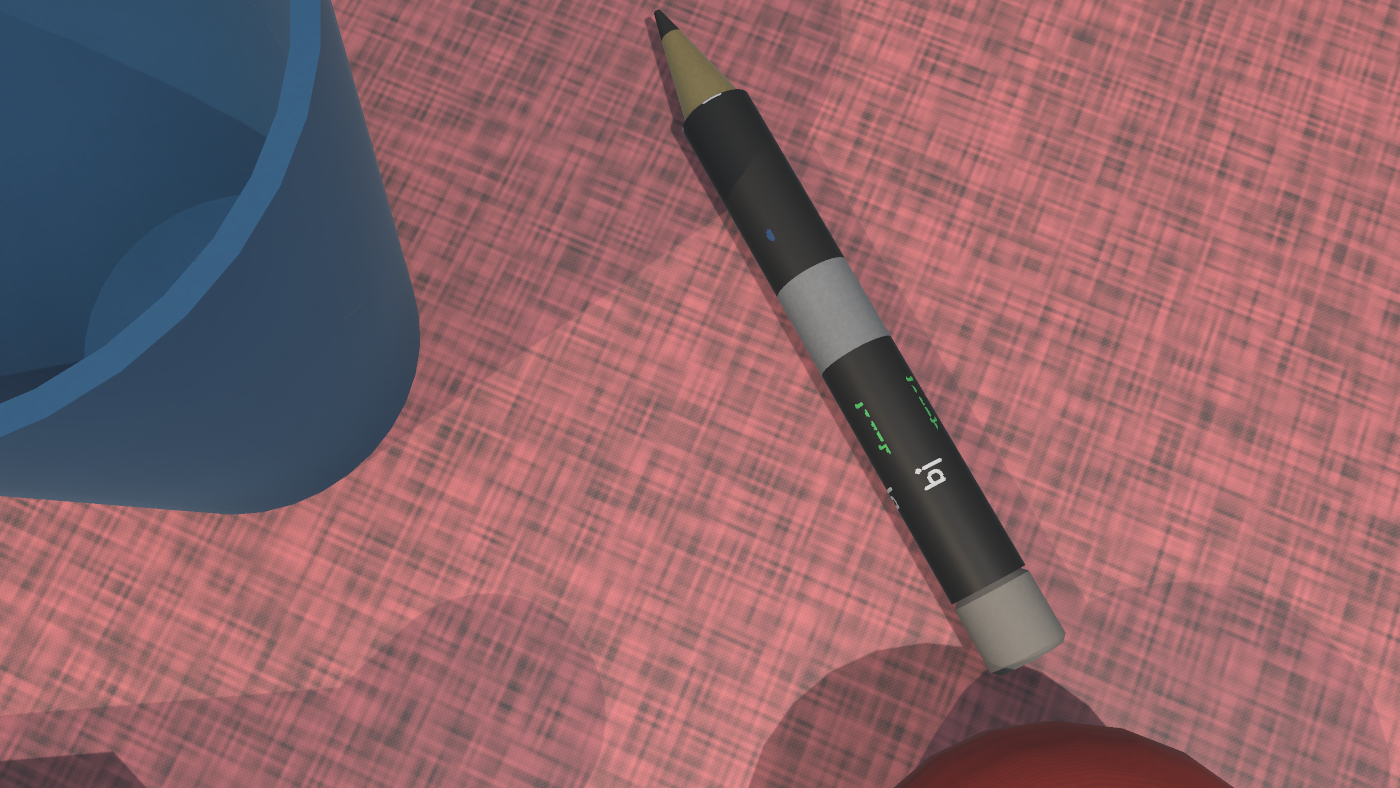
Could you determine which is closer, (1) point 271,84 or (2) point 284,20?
(2) point 284,20

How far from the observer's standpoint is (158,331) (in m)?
0.111

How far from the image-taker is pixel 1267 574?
0.662 feet

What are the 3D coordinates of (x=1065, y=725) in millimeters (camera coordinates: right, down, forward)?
(48, 44, 161)

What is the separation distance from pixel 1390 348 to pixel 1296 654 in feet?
0.187

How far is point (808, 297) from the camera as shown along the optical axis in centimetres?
20.2

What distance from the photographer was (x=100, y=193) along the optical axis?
20.1 cm

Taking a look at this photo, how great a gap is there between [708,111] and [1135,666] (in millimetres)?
117

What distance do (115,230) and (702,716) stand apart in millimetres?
129

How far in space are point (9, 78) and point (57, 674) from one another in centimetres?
9.5

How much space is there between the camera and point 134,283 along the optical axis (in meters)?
0.212

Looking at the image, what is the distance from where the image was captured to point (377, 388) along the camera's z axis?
0.611 feet

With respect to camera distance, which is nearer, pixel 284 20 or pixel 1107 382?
pixel 284 20

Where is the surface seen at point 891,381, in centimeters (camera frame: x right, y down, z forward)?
(3.1, -0.2, 19.7)

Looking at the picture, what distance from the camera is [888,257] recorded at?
217 mm

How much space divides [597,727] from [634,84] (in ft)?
0.378

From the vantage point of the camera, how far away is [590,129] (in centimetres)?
22.3

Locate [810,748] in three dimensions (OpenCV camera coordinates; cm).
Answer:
(1.8, 5.7, 19.5)

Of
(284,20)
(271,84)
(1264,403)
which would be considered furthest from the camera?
(1264,403)

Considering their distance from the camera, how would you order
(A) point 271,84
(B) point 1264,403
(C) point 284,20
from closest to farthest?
(C) point 284,20 < (A) point 271,84 < (B) point 1264,403

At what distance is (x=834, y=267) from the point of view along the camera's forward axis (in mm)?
203

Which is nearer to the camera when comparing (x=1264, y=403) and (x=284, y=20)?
(x=284, y=20)
